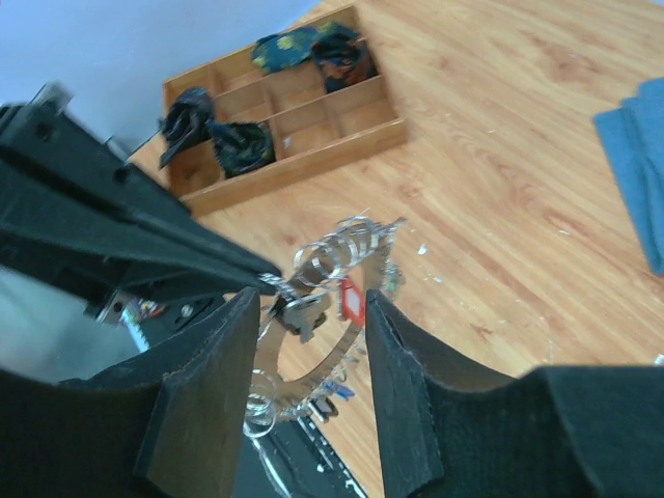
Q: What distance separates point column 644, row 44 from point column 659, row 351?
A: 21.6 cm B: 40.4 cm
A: B: 40.4 cm
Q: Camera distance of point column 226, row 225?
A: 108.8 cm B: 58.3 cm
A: B: 58.3 cm
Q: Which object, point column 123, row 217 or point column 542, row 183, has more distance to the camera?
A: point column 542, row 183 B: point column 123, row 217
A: A: point column 542, row 183
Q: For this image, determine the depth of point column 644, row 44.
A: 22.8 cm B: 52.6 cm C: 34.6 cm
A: B: 52.6 cm
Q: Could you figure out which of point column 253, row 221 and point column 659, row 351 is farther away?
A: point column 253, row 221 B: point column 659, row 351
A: A: point column 253, row 221
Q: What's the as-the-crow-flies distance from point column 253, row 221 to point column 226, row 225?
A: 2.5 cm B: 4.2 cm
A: B: 4.2 cm
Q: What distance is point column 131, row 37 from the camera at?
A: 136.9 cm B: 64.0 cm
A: B: 64.0 cm
